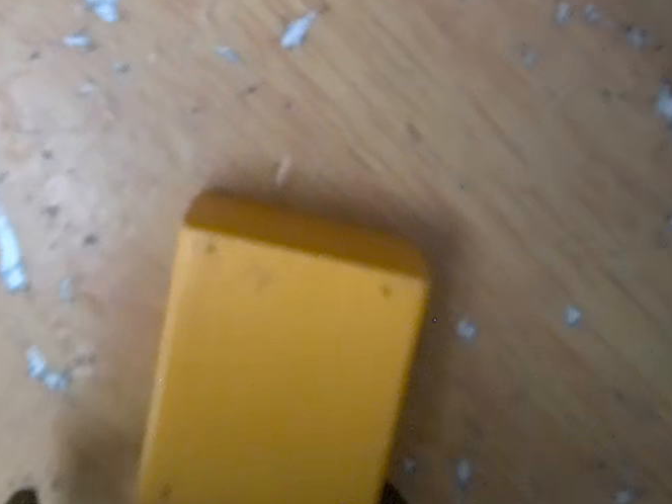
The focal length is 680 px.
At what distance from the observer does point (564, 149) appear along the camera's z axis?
93 millimetres

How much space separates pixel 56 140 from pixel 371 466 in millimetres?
55

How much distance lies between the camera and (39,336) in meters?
0.095

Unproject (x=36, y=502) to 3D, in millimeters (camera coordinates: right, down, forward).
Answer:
(-42, 33, 94)

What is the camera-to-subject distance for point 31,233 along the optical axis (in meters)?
0.090

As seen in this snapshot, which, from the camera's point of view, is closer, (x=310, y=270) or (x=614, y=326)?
(x=310, y=270)

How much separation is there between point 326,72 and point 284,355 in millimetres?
33

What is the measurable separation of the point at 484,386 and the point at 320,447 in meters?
0.027

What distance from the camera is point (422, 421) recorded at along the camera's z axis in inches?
4.05

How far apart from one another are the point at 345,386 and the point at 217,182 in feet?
0.093

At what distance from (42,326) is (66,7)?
0.043 m

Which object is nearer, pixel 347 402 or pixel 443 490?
pixel 347 402

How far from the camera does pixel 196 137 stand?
0.088 m

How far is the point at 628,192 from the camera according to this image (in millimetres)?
95

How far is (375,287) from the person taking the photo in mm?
81

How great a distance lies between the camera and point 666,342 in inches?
4.01

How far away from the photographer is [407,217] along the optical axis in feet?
0.308

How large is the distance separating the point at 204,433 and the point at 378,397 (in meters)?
0.021

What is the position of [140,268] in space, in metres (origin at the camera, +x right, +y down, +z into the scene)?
(-0.027, 0.002, 0.093)

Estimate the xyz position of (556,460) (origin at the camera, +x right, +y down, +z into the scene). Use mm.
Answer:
(28, 25, 106)
